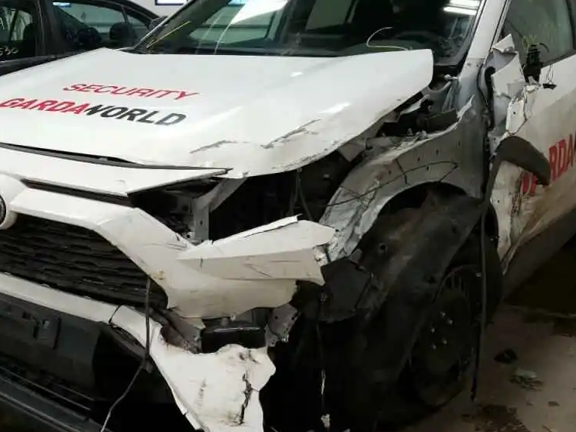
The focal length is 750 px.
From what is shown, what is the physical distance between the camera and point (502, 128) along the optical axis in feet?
8.26

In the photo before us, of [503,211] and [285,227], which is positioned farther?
[503,211]

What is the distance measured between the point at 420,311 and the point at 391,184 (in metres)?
0.36

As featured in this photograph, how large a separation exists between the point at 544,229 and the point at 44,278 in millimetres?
2054

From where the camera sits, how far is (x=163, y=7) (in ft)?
32.2

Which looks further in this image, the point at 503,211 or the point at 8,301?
the point at 503,211

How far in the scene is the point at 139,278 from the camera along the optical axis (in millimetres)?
1816

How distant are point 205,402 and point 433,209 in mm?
955

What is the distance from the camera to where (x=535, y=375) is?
117 inches

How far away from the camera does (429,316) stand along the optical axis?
7.03 feet

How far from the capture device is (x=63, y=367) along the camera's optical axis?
6.17 feet

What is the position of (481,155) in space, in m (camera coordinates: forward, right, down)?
(2.47, 0.63, -0.20)

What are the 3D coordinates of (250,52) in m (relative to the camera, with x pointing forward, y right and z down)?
(2.78, -0.14, -0.61)

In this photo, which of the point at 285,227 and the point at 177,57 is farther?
the point at 177,57

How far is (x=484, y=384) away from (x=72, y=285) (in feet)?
5.55

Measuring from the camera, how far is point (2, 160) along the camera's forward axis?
1997mm

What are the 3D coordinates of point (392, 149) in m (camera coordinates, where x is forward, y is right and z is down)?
(2.15, 0.30, -0.19)

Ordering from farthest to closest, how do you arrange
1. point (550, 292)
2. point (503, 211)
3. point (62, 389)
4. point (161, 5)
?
point (161, 5), point (550, 292), point (503, 211), point (62, 389)

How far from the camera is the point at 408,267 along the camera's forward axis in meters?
2.08

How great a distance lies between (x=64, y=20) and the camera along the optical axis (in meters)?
5.06

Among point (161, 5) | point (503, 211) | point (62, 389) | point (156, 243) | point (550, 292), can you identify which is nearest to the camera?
point (156, 243)

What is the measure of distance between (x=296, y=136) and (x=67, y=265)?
0.68 m

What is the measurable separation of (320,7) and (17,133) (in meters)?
1.50
